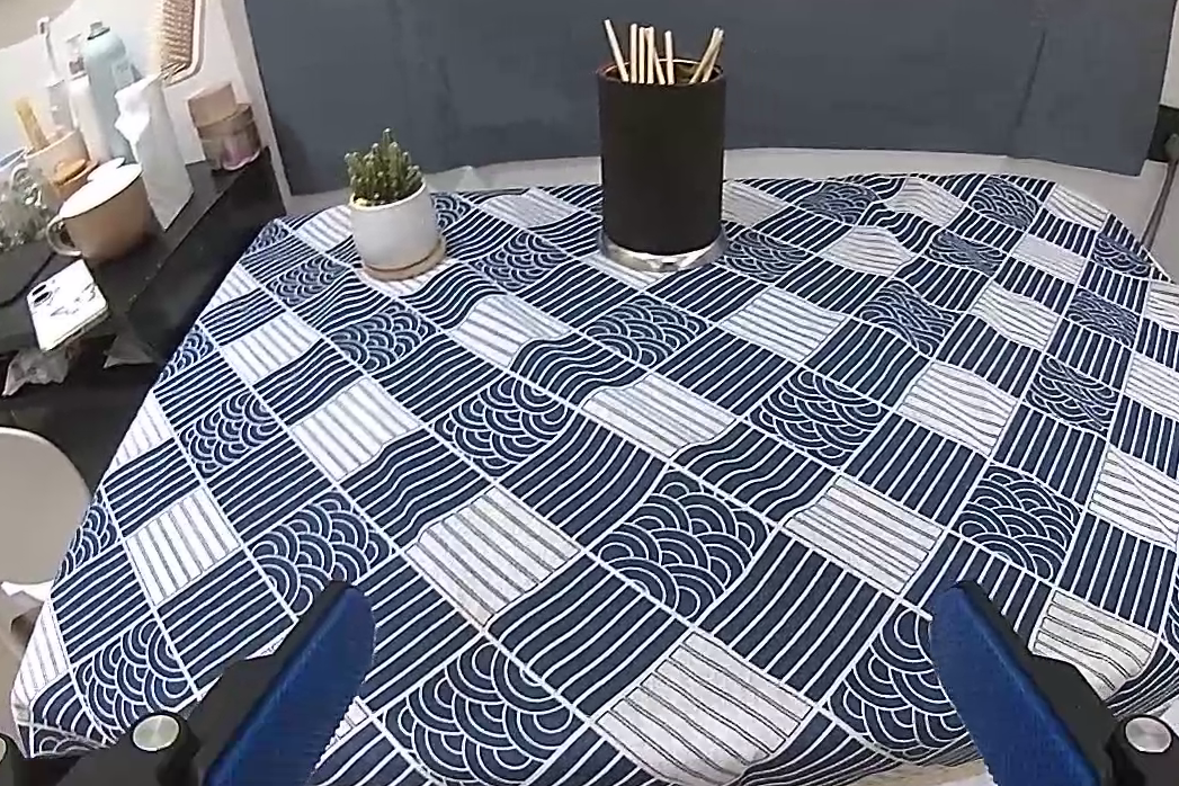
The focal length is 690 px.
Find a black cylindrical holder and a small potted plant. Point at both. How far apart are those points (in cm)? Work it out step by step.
Black cylindrical holder: pixel (661, 164), depth ≈ 53.0 cm
Small potted plant: pixel (392, 212), depth ≈ 54.3 cm
Gap in the image plane ≈ 22.8 cm
Depth gap = 54.3 - 53.0 = 1.3 cm
Distance = sqrt(gap in the image plane^2 + depth gap^2) = sqrt(22.8^2 + 1.3^2) = 22.8 cm
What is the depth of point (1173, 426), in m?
0.43
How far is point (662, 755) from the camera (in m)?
0.28
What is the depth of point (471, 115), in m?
0.72
